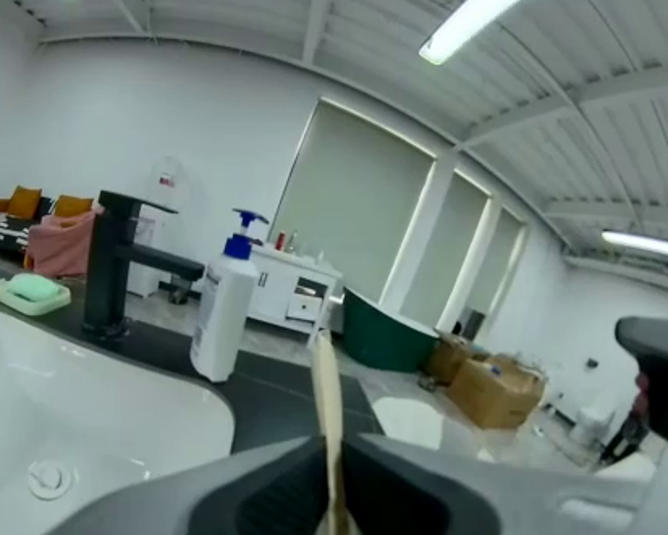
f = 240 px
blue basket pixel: Not in view
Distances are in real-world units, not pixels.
the spot at x=282, y=112 ↔ the spot at x=343, y=149 distance: 0.74 m
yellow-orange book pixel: Not in this picture
lens-to-black faucet distance: 0.23 m
the white pump bottle depth (from camera): 0.22 m
